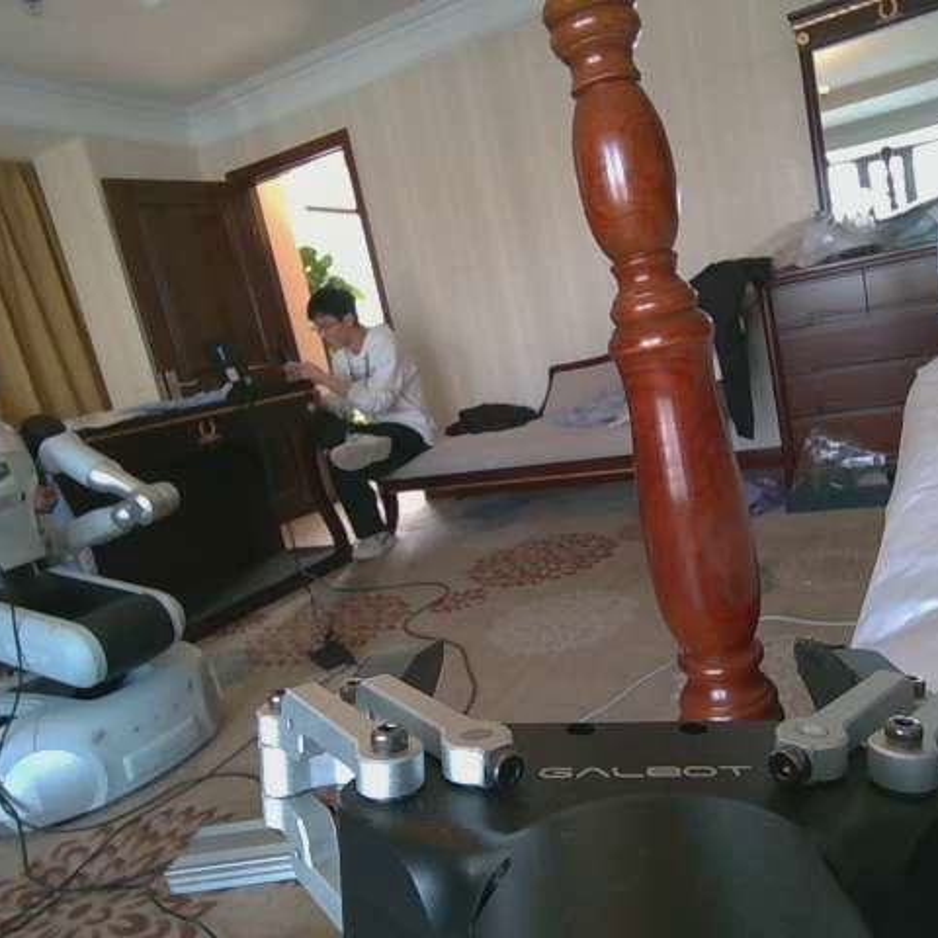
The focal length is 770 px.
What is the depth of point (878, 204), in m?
3.23
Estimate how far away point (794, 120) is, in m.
3.32
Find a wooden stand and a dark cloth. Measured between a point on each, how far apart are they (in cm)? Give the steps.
Wooden stand: pixel (704, 571), depth ≈ 67.3 cm
Dark cloth: pixel (722, 284), depth ≈ 286.0 cm
Offset in the image plane ≈ 90.7 cm
Depth offset = 286.0 − 67.3 = 218.7 cm
Distance = √(offset in the image plane² + depth offset²) = √(90.7² + 218.7²) = 236.8 cm
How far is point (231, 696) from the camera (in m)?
2.22
